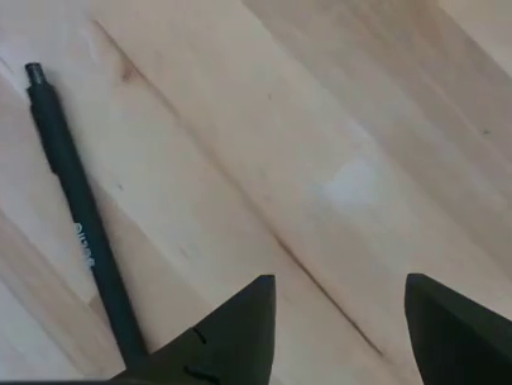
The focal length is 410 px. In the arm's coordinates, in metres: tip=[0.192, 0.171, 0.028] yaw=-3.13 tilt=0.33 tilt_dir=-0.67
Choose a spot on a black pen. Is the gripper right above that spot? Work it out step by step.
Black pen: pixel (47, 107)
Spot straight below the gripper: (369, 263)
Error right in the image ≈ -0.124 m
Error up in the image ≈ 0.057 m
Image right, in the arm's axes = (cos(yaw), sin(yaw)) = (cos(-3.13), sin(-3.13)) = (-1.000, -0.012)
Image up, in the arm's axes = (-sin(yaw), cos(yaw)) = (0.012, -1.000)
Move = error right × image right + error up × image up = -0.124 × (-1.000, -0.012) + 0.057 × (0.012, -1.000) = (0.125, -0.056) m
New position = tip + move = (0.192, 0.171) + (0.125, -0.056) = (0.317, 0.115) m
Length of the move = √(0.125² + (-0.056)²) = 0.137 m
Lined up (within 0.02 m)? 0.137 ≥ 0.02, so no
